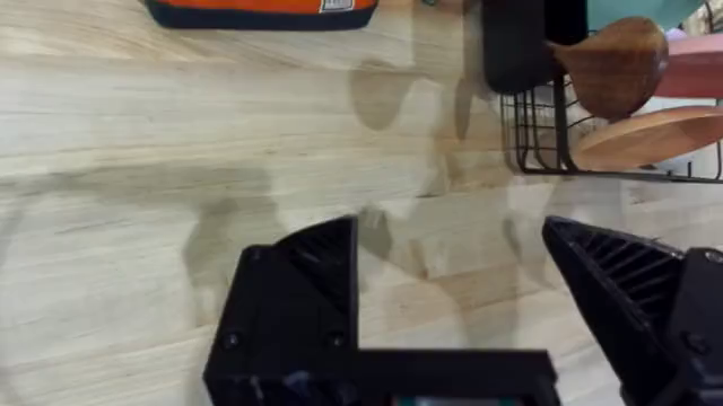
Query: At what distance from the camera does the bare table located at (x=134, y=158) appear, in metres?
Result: 0.340 metres.
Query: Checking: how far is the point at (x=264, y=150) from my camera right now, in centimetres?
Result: 38.6 centimetres.
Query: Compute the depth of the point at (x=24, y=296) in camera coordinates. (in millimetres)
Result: 302 millimetres.
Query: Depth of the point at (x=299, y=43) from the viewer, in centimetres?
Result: 41.0 centimetres.
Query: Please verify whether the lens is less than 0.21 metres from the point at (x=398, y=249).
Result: Nope.
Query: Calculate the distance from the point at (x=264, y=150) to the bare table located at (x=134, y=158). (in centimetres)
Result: 10.8 centimetres.
